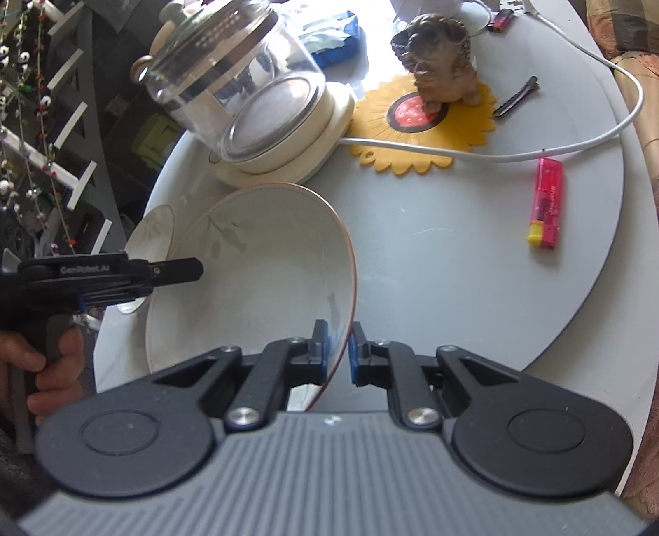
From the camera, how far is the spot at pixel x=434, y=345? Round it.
approximately 8 in
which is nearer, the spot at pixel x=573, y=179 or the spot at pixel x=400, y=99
the spot at pixel x=573, y=179
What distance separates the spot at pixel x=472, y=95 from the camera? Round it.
approximately 10 in
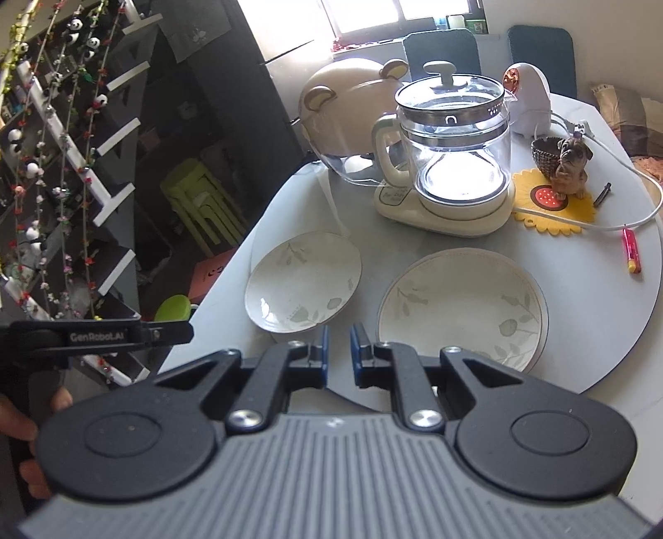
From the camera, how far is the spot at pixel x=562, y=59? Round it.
approximately 38 in
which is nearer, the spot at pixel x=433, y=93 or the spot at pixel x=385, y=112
the spot at pixel x=433, y=93
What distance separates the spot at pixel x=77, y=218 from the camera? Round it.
approximately 41 in
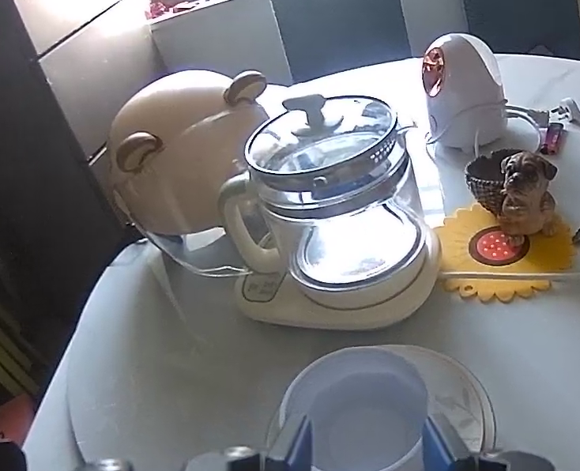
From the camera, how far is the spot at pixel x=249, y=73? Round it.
approximately 28 in
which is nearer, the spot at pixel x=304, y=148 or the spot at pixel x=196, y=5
the spot at pixel x=304, y=148
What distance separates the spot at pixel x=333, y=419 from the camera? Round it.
approximately 19 in
